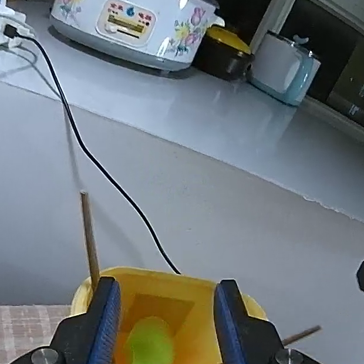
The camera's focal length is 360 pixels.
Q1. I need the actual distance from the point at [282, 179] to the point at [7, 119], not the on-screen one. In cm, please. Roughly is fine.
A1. I'd say 30 cm.

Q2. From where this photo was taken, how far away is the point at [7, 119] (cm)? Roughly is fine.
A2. 33 cm.

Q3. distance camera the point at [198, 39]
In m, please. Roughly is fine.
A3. About 0.57 m from the camera.

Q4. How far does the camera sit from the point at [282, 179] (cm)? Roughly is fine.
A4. About 40 cm.

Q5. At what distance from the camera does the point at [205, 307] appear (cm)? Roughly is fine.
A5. Close to 28 cm.

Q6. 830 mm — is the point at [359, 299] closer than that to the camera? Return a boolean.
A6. true

